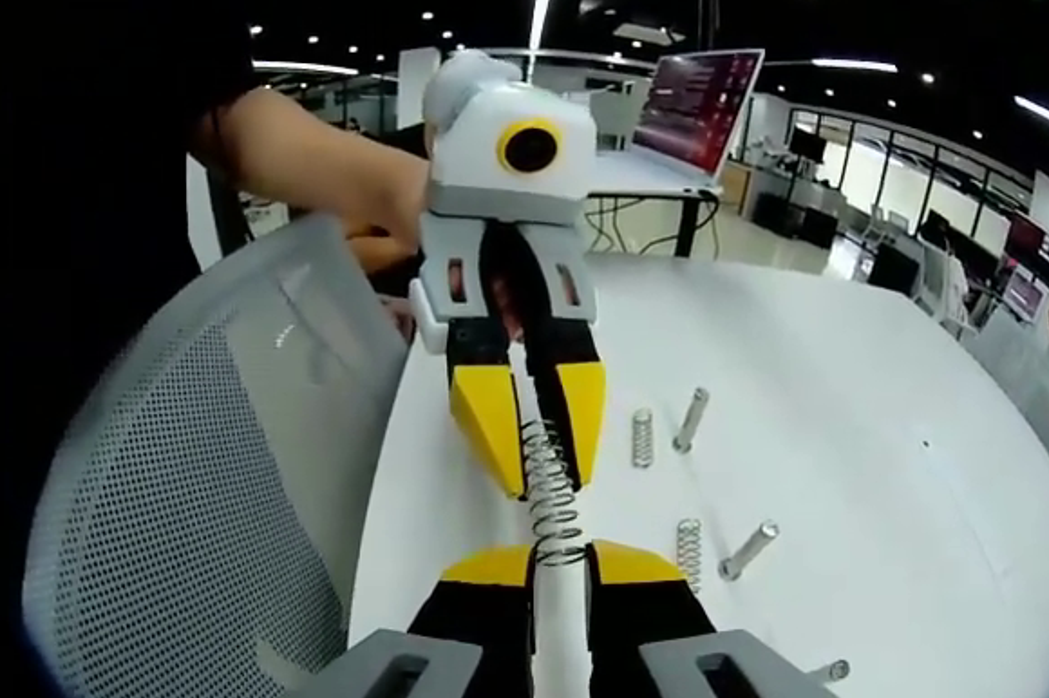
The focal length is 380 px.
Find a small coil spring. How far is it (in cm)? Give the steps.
Position in the image: (552, 498)
Edge pixels: (526, 497), (573, 489)
Apparent size = sqrt((573 - 526)^2 + (497 - 489)^2) = 48 px
True size: about 1.6 cm
Depth = focal length * true size / apparent size = 380 * 1.6 / 48 = 12.7 cm
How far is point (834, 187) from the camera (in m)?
3.98
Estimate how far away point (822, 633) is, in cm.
15.9
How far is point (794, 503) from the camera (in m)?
0.25
